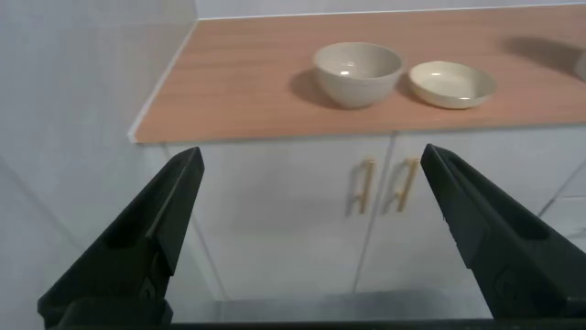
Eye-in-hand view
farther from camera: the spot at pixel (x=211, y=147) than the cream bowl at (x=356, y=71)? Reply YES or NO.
NO
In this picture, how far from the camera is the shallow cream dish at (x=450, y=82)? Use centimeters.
47 cm or so.
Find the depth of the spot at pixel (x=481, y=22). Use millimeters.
I'd estimate 740 mm.
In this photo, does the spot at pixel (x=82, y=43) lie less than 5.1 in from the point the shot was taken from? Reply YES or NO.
NO
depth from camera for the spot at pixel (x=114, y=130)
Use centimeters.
Roughly 37 cm from the viewpoint.
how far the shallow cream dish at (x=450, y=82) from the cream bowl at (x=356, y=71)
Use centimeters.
Straight line: 15 cm.
